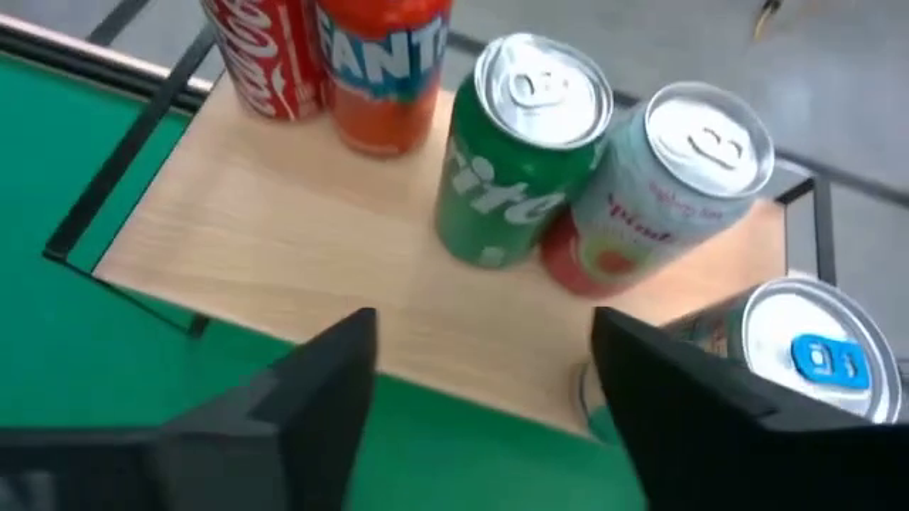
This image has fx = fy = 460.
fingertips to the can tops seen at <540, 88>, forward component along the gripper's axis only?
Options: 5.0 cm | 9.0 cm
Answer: 9.0 cm
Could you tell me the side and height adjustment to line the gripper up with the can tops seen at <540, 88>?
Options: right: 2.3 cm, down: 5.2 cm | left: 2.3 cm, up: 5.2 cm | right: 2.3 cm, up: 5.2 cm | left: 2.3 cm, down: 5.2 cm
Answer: right: 2.3 cm, up: 5.2 cm
